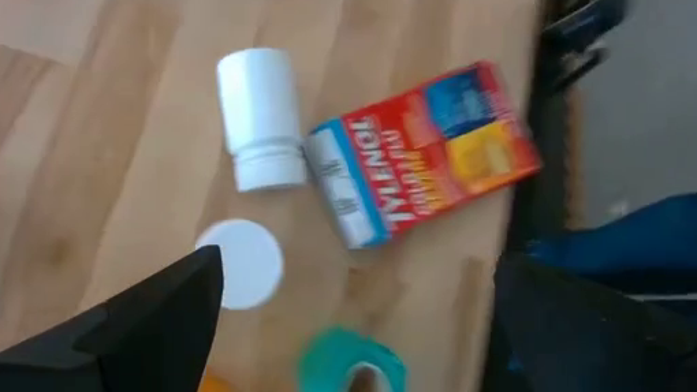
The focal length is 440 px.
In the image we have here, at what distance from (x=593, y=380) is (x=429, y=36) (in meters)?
0.241

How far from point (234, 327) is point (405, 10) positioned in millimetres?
213

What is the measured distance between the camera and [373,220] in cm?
23.6

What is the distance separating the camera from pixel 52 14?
0.717 ft

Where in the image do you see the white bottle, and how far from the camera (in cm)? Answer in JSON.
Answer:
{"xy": [260, 119], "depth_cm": 20.9}

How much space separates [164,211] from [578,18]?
276 millimetres

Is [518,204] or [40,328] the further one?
[518,204]

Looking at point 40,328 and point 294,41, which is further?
point 294,41

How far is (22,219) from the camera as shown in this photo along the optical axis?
207 mm

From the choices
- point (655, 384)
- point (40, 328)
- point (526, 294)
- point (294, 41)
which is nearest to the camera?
point (655, 384)

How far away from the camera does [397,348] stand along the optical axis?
0.254 meters

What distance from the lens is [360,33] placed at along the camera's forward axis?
26.6 cm

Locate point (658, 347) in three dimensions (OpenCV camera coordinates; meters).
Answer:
(0.043, 0.021, 0.064)

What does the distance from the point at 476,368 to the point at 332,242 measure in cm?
11.4

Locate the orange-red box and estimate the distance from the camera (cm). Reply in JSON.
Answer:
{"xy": [425, 152], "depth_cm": 25.0}

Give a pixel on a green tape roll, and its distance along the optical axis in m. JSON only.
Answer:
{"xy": [351, 379], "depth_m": 0.196}

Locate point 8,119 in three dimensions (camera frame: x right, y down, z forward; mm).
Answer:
(-170, -38, 209)

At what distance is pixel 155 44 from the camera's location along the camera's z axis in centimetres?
23.2

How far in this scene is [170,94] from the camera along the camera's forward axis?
0.232 meters

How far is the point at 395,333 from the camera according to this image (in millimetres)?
255

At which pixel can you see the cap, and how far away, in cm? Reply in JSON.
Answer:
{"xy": [242, 264], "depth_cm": 17.0}
